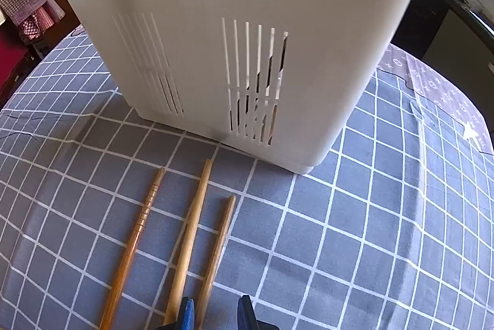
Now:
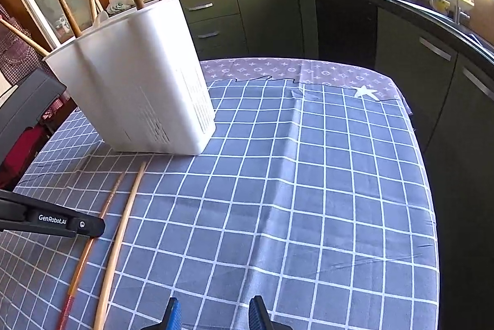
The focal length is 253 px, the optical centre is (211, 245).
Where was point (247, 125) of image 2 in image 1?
[365, 140]
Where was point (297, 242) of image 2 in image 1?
out of view
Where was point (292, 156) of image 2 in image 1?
[420, 222]
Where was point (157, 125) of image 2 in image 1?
[266, 117]
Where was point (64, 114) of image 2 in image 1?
[56, 36]
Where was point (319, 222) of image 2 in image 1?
[428, 327]
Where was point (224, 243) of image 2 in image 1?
out of view
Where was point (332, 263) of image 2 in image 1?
out of view
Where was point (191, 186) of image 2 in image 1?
[295, 240]
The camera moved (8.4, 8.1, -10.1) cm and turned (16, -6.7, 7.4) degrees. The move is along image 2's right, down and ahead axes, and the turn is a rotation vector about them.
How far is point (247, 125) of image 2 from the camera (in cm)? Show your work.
Match in image 1: (365, 140)
Lens distortion: too large to triangulate
Depth ≈ 25.2 cm
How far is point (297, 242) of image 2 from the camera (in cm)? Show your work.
Match in image 1: out of view, so can't triangulate
Depth ≈ 18.1 cm
